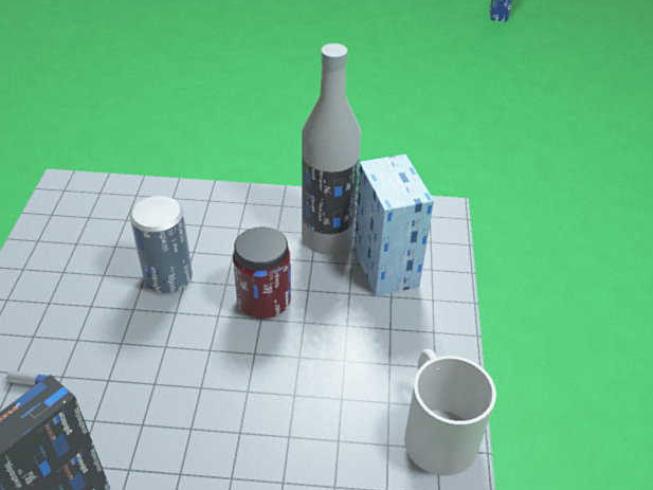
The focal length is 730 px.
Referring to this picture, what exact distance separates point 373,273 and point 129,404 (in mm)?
350

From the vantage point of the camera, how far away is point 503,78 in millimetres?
2634

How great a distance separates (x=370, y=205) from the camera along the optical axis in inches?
36.47

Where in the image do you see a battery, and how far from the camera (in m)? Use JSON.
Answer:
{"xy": [24, 378], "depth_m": 0.860}

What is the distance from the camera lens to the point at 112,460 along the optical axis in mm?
802

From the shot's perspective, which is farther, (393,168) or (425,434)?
(393,168)

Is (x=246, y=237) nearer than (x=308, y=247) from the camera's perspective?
Yes

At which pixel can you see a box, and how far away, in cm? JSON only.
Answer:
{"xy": [392, 223], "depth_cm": 89.4}

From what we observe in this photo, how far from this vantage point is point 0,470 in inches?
24.59

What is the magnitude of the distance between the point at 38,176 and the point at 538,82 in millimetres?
1722

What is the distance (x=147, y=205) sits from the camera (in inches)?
36.23

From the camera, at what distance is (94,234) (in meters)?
1.057

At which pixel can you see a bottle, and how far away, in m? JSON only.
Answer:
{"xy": [330, 161], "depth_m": 0.922}

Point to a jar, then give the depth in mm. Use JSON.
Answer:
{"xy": [261, 272], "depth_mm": 888}

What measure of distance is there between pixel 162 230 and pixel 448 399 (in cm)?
39.7

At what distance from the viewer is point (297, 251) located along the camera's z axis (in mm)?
1042

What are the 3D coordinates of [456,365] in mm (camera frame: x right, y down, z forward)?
(141, 131, 791)

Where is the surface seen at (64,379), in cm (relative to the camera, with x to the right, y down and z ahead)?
(-31.5, 16.1, 87.6)

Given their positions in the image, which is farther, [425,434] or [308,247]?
[308,247]

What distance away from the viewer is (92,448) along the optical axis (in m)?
0.717

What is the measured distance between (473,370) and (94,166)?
1714 millimetres
